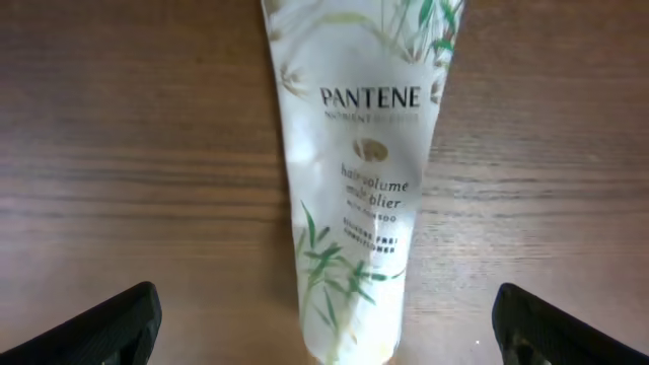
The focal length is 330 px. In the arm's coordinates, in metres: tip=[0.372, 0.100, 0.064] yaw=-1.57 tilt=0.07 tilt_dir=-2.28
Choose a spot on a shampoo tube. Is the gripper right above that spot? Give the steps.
Shampoo tube: pixel (361, 51)
Going straight down, the gripper lands at: (316, 220)
Offset right in the image ≈ 0.013 m
Offset up in the image ≈ 0.064 m
Image right, in the arm's axes = (cos(yaw), sin(yaw)) = (cos(-1.57), sin(-1.57)) = (0.001, -1.000)
Image up, in the arm's axes = (-sin(yaw), cos(yaw)) = (1.000, 0.001)
Move = offset right · image right + offset up · image up = 0.013 · (0.001, -1.000) + 0.064 · (1.000, 0.001) = (0.064, -0.013) m
New position = tip + move = (0.372, 0.100) + (0.064, -0.013) = (0.436, 0.087) m
Distance to move = √(0.064² + (-0.013)²) = 0.065 m
Lined up (within 0.02 m)? 0.065 ≥ 0.02, so no
